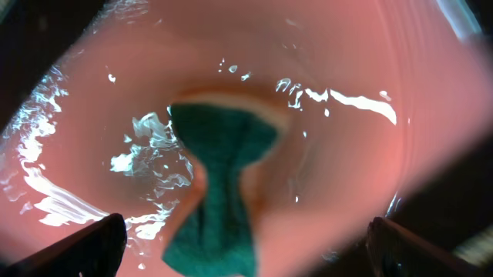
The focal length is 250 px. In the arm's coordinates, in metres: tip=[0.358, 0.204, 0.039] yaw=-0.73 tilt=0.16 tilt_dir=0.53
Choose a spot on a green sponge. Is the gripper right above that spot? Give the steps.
Green sponge: pixel (225, 135)
Spot straight below the gripper: (241, 182)
Gap right in the image ≈ -0.008 m
Gap up in the image ≈ 0.026 m
Image right, in the arm's axes = (cos(yaw), sin(yaw)) = (cos(-0.73), sin(-0.73)) = (0.745, -0.667)
Image up, in the arm's axes = (-sin(yaw), cos(yaw)) = (0.667, 0.745)
Move = gap right · image right + gap up · image up = -0.008 · (0.745, -0.667) + 0.026 · (0.667, 0.745) = (0.011, 0.025) m
Target = tip + move = (0.358, 0.204) + (0.011, 0.025) = (0.369, 0.229) m
Distance to move = √(0.011² + 0.025²) = 0.027 m
Lined up (within 0.02 m)? 0.027 ≥ 0.02, so no
